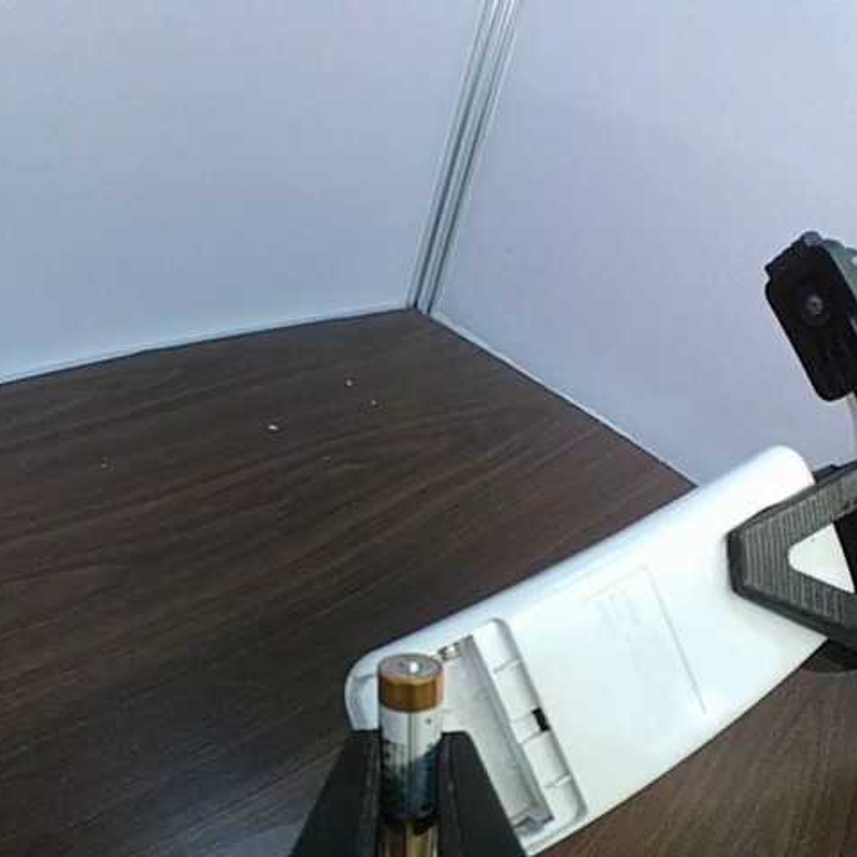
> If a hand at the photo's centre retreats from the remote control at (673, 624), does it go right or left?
left
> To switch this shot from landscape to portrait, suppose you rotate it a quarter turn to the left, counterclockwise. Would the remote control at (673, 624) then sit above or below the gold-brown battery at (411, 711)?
above
